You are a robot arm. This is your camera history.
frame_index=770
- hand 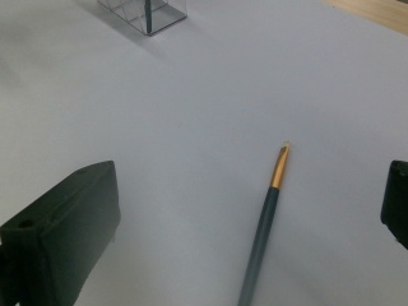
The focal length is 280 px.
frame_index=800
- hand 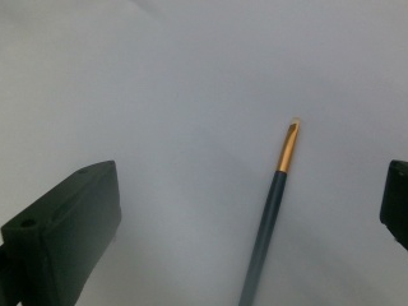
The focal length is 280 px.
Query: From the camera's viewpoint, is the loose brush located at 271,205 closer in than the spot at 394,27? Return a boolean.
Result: True
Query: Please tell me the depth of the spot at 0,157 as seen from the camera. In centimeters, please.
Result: Approximately 19.6 centimeters.
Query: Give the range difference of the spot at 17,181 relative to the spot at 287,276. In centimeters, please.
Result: Approximately 4.5 centimeters.
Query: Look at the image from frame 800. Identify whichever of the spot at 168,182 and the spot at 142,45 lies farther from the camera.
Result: The spot at 142,45.
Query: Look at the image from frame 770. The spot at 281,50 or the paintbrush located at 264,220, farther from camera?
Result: The spot at 281,50.
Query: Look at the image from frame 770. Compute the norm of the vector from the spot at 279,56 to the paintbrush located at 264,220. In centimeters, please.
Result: Approximately 17.0 centimeters.
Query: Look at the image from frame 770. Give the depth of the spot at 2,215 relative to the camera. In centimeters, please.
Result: Approximately 19.8 centimeters.
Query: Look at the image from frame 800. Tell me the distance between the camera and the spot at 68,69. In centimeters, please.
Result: Approximately 22.6 centimeters.
